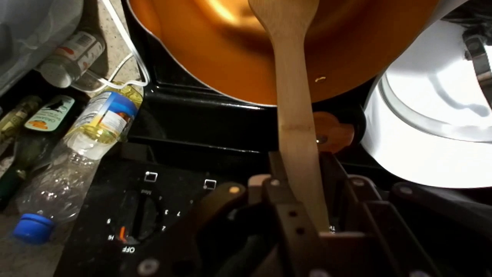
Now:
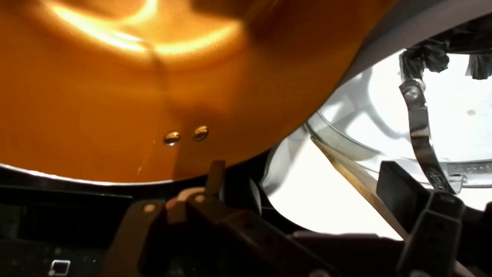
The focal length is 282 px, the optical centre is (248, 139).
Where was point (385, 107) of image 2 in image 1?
[449, 81]
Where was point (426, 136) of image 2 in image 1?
[486, 77]
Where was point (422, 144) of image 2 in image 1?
[483, 84]
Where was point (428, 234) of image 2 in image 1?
on the gripper
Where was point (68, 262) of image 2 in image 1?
[215, 181]
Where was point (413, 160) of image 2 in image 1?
[477, 126]
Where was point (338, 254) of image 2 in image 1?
on the gripper
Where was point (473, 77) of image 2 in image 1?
out of view
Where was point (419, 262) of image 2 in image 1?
on the gripper
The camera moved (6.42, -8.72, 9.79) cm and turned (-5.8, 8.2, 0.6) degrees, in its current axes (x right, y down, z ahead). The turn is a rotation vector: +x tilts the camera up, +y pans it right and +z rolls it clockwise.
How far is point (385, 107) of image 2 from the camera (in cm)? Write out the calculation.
In image 1: (449, 81)
Lens distortion: small
Without the rotation = (449, 81) rotated by (5.8, -8.2, -0.6) degrees = (397, 55)
Disparity in y = 55 - 107 = -52 px
Pixels from centre = 55 - 139 = -84 px
Depth = (focal length * move down - pixels from centre * move ahead) / disparity = (282 * (-8.72) - (-84) * 9.79) / (-52) = (-2459.04 - (-822.36)) / (-52) = -1636.68 / (-52) = 31.5 cm
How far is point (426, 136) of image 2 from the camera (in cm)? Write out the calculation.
In image 1: (486, 77)
Lens distortion: small
Without the rotation = (486, 77) rotated by (5.8, -8.2, -0.6) degrees = (428, 52)
Disparity in y = 52 - 136 = -84 px
Pixels from centre = 52 - 139 = -87 px
Depth = (focal length * move down - pixels from centre * move ahead) / disparity = (282 * (-8.72) - (-87) * 9.79) / (-84) = (-2459.04 - (-851.73)) / (-84) = -1607.31 / (-84) = 19.1 cm
